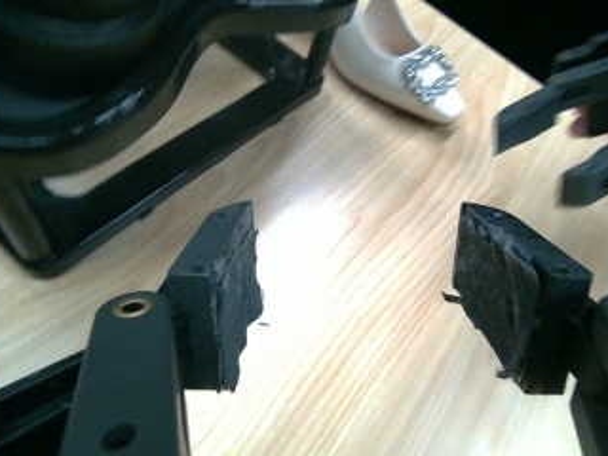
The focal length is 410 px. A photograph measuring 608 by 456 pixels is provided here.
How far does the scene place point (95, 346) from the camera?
0.06 m

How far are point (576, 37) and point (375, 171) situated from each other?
66.2cm

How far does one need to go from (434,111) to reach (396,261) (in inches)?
5.82

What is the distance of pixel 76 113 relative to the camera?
15.8 cm

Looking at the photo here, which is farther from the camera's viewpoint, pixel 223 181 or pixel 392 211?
pixel 392 211

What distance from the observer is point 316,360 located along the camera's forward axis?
24.1cm

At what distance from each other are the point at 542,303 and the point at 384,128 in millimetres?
313

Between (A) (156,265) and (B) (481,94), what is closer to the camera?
(A) (156,265)

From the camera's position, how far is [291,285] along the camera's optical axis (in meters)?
0.26

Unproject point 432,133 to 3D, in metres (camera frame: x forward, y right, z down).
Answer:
(0.378, 0.119, -0.087)

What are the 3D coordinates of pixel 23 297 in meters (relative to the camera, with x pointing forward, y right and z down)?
(0.219, -0.147, 0.036)

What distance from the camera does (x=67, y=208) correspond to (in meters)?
0.24

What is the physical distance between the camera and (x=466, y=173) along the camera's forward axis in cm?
36.1

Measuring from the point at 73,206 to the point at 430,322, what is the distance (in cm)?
23.2

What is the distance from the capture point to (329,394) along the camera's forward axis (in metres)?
0.23

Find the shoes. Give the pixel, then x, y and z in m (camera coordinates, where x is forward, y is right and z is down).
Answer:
(396, 61), at (0.348, 0.078, -0.141)

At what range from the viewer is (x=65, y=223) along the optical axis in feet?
0.76

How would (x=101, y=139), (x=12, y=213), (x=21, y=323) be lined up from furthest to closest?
(x=21, y=323)
(x=12, y=213)
(x=101, y=139)
